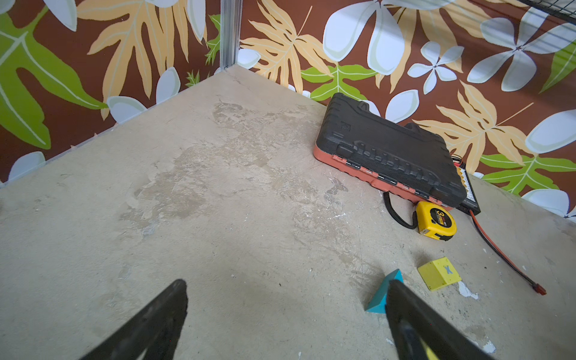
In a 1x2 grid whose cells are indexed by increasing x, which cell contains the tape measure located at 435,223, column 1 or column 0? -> Column 1.
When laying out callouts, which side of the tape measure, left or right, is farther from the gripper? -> Right.
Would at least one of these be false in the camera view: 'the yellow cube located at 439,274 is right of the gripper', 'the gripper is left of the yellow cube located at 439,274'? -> No.
